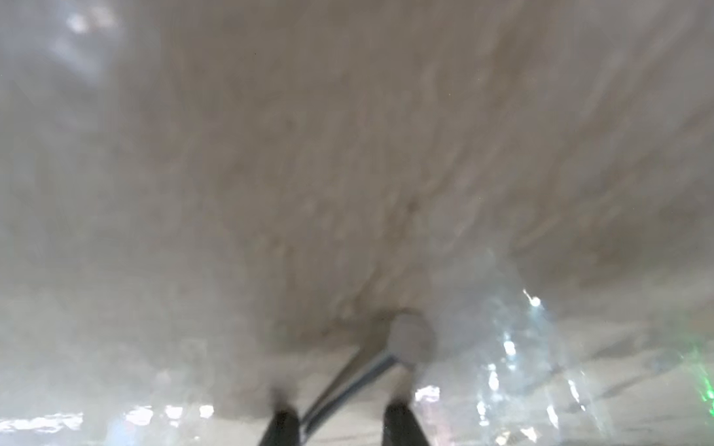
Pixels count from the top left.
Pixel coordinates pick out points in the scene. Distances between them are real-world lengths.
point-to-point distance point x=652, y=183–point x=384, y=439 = 71mm
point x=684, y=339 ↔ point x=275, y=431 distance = 72mm
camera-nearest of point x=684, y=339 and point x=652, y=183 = point x=652, y=183
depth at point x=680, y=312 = 65mm
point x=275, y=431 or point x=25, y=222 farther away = point x=275, y=431
